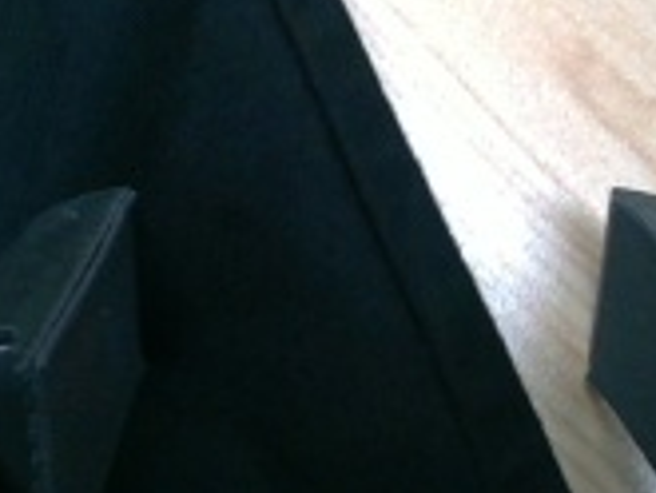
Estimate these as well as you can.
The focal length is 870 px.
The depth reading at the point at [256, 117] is 92 millimeters.
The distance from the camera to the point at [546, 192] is 113 millimeters.
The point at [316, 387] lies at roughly 88 millimeters from the camera.
